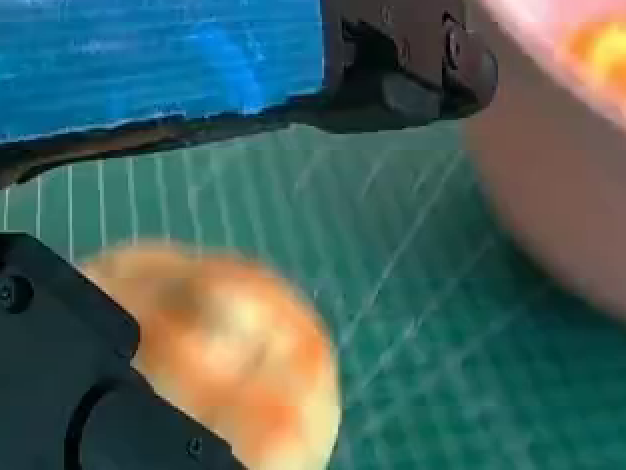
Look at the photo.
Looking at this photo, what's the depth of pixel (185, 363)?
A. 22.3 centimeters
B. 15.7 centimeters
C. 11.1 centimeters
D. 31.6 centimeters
B
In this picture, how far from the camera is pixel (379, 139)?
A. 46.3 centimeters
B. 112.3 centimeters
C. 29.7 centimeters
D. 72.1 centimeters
C
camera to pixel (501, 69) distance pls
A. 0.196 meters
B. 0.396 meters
A
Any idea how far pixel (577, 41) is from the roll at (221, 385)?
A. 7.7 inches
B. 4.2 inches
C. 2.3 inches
A
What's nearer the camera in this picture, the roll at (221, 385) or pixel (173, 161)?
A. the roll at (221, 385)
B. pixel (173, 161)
A
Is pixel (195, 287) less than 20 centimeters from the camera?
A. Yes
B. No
A
